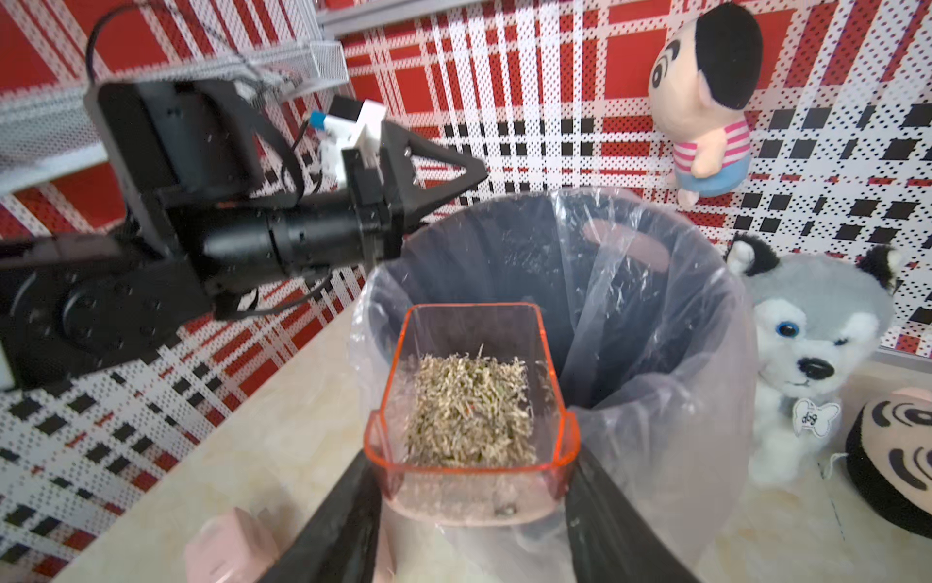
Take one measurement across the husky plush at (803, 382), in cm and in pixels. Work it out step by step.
Real size ≈ 22.5 cm
Endpoints: (795, 477), (814, 254)
Apparent size = √((814 − 795)² + (477 − 254)²) = 224 px
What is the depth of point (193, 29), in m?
0.452
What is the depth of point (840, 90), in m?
0.357
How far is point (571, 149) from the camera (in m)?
0.536
